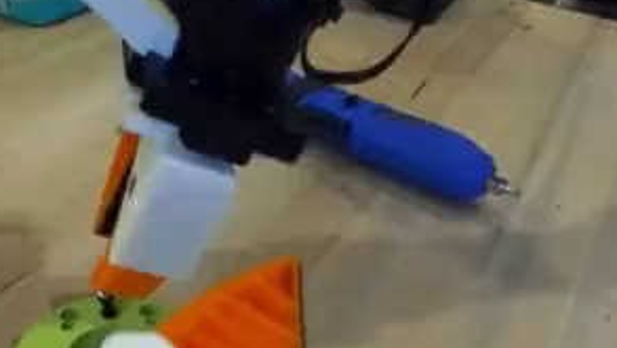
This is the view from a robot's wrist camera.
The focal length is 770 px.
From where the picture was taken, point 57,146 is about 54.8 centimetres away.
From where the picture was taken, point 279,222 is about 49.5 centimetres away.
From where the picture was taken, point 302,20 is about 29.2 centimetres away.
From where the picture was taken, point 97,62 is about 67.8 centimetres away.
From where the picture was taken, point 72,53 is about 68.6 centimetres away.
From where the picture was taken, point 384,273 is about 46.0 centimetres away.
